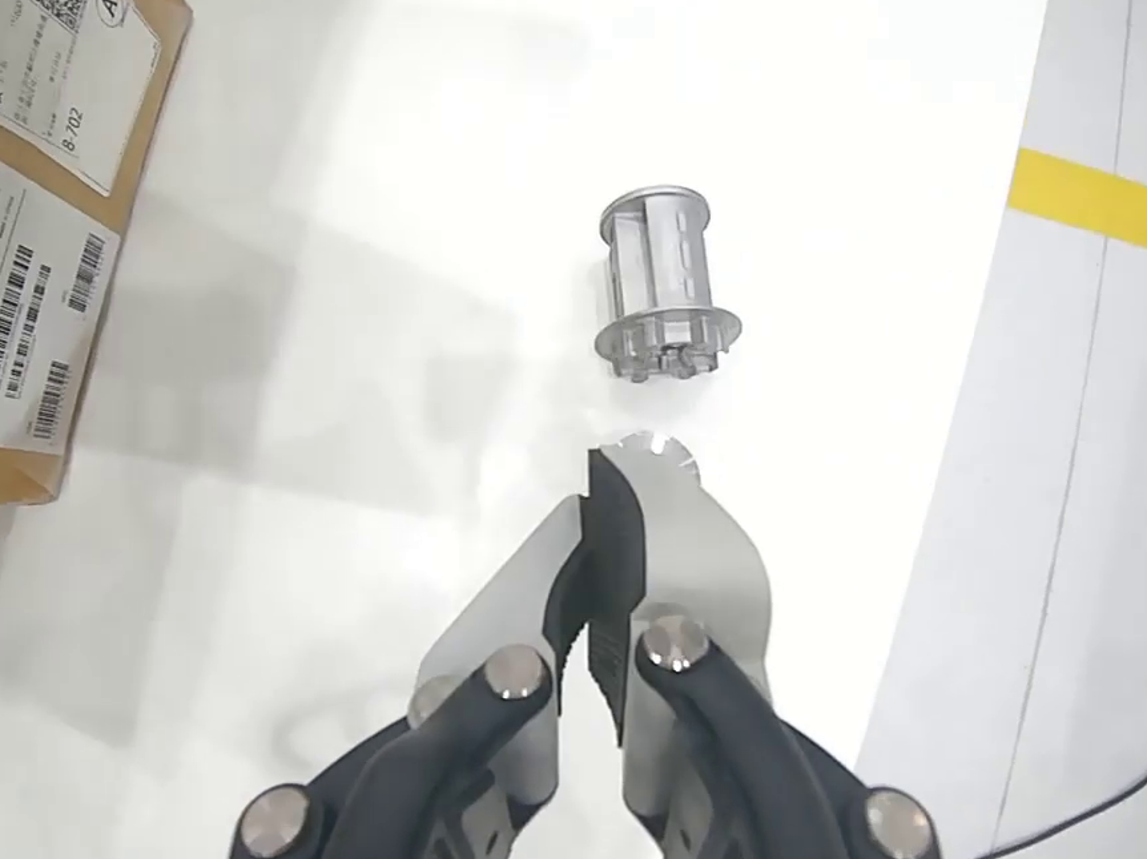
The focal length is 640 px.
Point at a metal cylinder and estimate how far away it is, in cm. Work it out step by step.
Position in the image: (665, 325)
Edges: (655, 188), (671, 375)
Span in pixels = sqrt((671 - 655)^2 + (375 - 188)^2) = 188 px
Actual span ≈ 7.3 cm
Distance = focal length * actual span / span in pixels = 640 * 7.3 / 188 = 24.9 cm
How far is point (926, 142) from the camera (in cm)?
29.3
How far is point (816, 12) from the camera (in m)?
0.29
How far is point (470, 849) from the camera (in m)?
0.08
